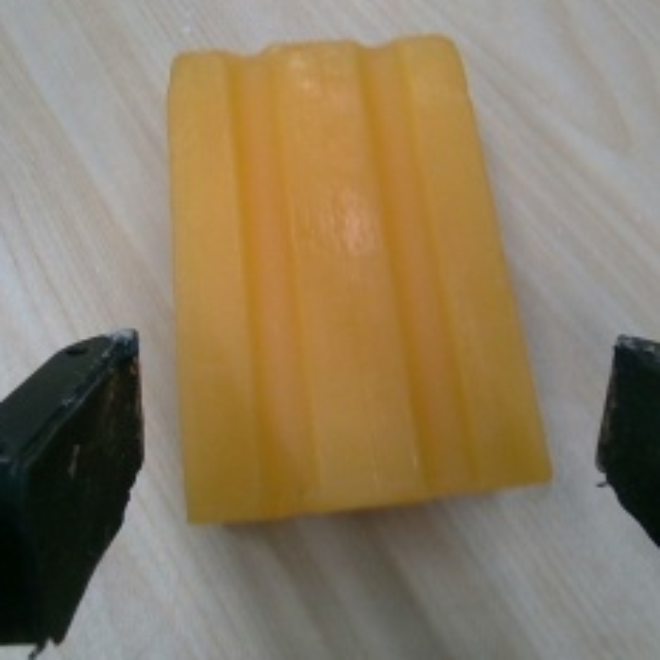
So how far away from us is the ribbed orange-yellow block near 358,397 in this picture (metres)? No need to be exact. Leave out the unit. 0.12
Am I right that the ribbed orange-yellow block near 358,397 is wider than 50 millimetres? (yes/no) Yes.
